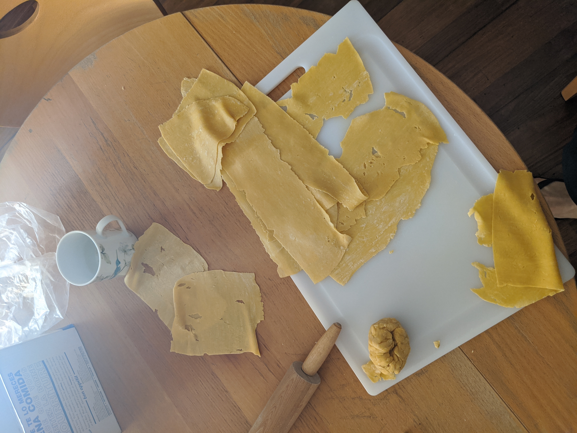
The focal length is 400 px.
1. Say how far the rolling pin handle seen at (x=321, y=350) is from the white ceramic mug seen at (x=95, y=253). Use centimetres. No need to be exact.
About 36 centimetres apart.
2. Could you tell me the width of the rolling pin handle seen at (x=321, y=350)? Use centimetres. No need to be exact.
Roughly 2 centimetres.
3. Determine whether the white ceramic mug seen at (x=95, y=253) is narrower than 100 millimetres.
Yes.
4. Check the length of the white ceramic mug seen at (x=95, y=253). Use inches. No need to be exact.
Around 5 inches long.
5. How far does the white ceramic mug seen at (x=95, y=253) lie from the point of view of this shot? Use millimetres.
Maybe 603 millimetres.
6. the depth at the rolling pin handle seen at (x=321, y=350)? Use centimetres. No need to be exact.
The camera is 58 centimetres from the rolling pin handle seen at (x=321, y=350).
